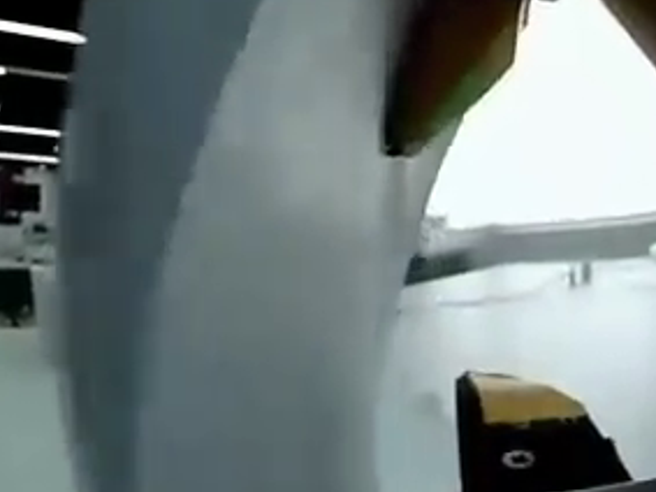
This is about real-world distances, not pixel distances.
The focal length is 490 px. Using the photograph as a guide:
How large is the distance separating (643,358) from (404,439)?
37.8 centimetres

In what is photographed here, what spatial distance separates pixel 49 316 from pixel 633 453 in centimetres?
81.4

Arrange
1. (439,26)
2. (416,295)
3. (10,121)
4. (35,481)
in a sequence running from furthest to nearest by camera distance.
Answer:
1. (10,121)
2. (416,295)
3. (35,481)
4. (439,26)

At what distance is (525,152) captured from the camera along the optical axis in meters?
2.704

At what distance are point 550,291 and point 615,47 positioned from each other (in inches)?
69.44

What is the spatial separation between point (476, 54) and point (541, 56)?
292.9cm

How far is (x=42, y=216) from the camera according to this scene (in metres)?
5.289

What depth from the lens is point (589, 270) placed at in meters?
1.614

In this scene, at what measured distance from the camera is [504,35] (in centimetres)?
10.7

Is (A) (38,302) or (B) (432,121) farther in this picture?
(A) (38,302)

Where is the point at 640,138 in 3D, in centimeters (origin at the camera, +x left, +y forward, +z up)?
(-165.5, 216.6, 51.4)

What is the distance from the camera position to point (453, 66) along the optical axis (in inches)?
4.26

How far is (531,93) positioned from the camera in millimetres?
2631

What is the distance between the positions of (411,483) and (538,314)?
77.1 centimetres

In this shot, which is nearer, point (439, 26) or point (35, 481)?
point (439, 26)

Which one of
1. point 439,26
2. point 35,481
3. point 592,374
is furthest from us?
point 592,374

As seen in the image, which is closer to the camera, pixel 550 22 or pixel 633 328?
pixel 633 328

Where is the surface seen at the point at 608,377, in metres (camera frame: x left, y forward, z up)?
(-0.351, 0.546, -0.187)

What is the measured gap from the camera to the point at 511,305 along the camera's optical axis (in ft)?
3.900

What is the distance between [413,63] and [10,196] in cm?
634.4

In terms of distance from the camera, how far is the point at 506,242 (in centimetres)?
285.1

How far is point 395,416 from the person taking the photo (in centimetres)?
53.4

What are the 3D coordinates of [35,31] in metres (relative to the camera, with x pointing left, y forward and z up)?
(2.623, 3.405, 1.673)
